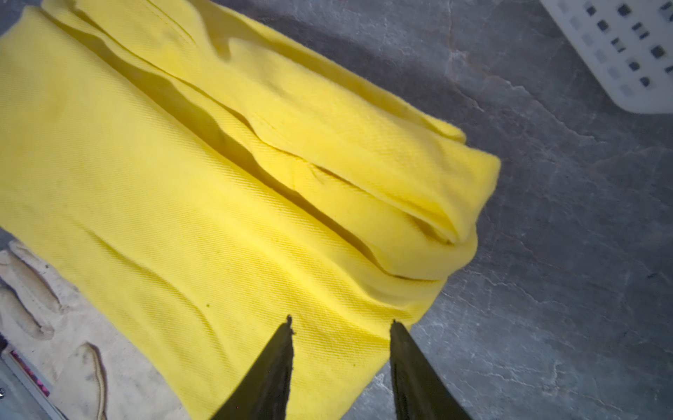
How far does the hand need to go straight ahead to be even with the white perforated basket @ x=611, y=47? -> 73mm
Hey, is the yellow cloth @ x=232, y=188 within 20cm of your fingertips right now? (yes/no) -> yes
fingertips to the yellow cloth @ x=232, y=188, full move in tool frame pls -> left by 64mm; up by 33mm; forward by 70mm
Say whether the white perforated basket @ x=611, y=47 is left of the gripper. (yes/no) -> no
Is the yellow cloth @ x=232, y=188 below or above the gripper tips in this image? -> above
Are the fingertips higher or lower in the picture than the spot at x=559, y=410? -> higher
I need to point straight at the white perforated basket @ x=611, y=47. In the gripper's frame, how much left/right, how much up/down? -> right by 132mm; up by 101mm
